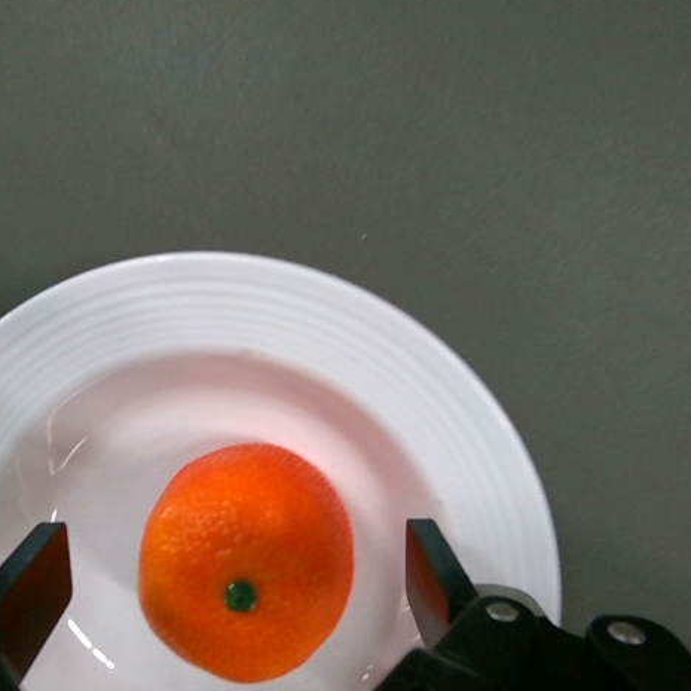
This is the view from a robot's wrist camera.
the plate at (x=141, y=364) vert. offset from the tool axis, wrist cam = Up by 5.1 centimetres.
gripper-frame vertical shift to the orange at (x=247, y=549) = Up by 0.6 centimetres.
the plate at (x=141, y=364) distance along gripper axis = 3.3 centimetres.
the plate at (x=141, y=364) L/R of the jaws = Left.
